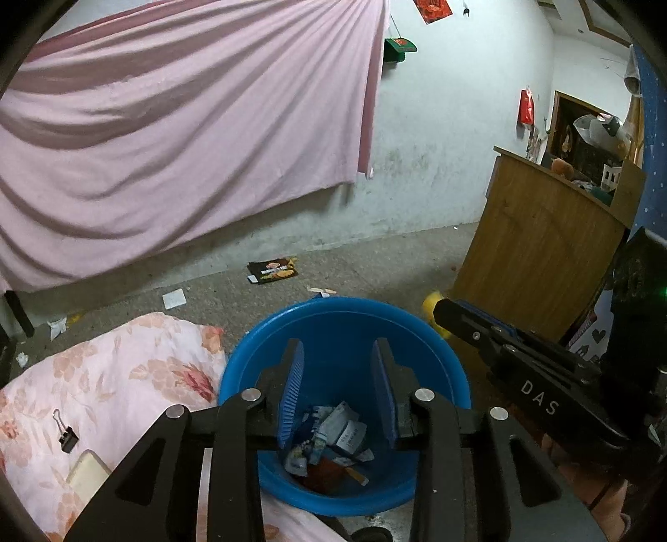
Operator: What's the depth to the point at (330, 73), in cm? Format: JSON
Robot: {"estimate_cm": 73.4}
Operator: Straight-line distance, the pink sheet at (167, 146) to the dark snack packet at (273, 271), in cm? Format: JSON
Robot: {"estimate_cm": 69.9}
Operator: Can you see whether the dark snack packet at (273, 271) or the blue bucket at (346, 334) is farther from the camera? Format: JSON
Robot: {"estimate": "dark snack packet"}
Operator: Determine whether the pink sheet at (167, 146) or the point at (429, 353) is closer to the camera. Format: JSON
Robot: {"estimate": "point at (429, 353)"}
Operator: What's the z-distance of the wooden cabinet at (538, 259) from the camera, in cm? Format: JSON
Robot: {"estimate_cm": 49.3}
